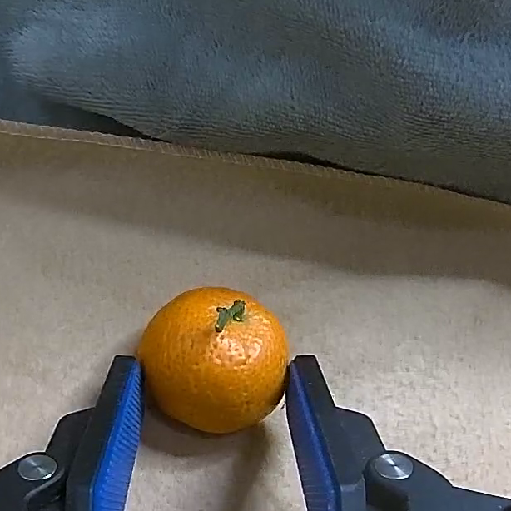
Q1. width of the smaller orange fruit at pixel [214, 355]? [millimeters] A rough figure will do.
A1. 34 mm

Q2. What distance separates the smaller orange fruit at pixel [214, 355] from the camera? [millimeters] A rough figure will do.
A2. 109 mm

